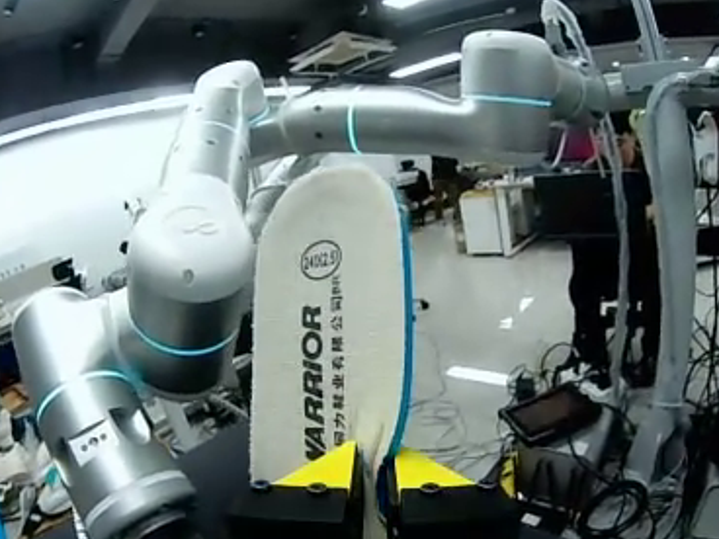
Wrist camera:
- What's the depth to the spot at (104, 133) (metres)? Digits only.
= 3.7
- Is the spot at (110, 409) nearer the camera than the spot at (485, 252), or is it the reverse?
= spot at (110, 409)
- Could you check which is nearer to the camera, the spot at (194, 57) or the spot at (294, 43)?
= spot at (194, 57)
